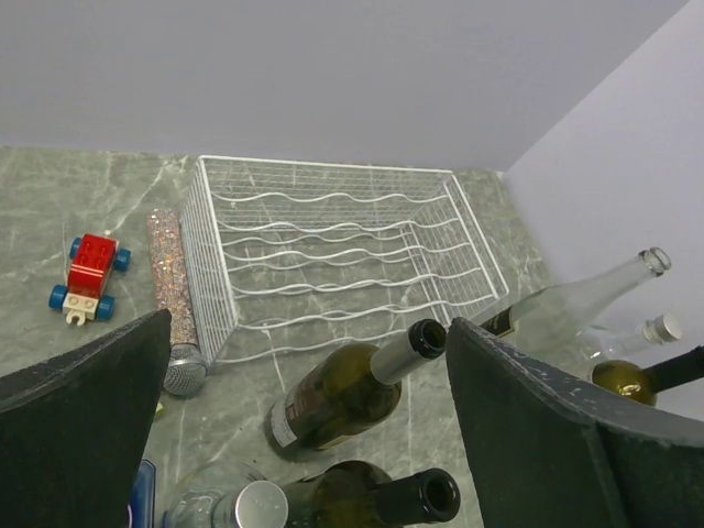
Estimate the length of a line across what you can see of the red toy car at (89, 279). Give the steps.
Real size: about 9.5 cm
Endpoints: (74, 322), (104, 238)
Size in pixels = sqrt((104 - 74)^2 + (322 - 238)^2) = 89 px
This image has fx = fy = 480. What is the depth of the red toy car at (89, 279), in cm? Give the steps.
Depth = focal length * real size / size in pixels = 480 * 9.5 / 89 = 51.2 cm
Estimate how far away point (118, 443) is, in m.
0.110
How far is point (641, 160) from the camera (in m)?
0.800
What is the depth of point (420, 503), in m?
0.270
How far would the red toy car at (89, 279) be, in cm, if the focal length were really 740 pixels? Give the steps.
Depth = focal length * real size / size in pixels = 740 * 9.5 / 89 = 79.0 cm
